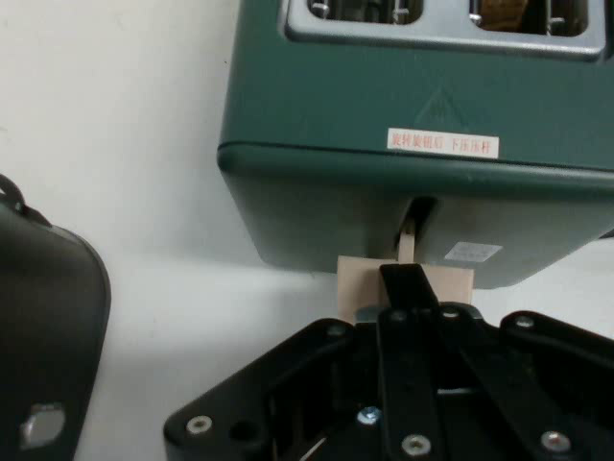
Give me the depth of the coffee machine at 48,327. (Unit: centimeters) Roughly is fine. Reply in plain English. -> The camera depth at the coffee machine at 48,327 is 25 centimeters.
Is the toaster at 413,106 at less than 10 centimeters from the camera? -> no
So how far away from us is the spot at 63,312 in this picture? (Unit: centimeters) Roughly is fine. Reply in plain English. -> Measured from the camera, the spot at 63,312 is 26 centimeters away.
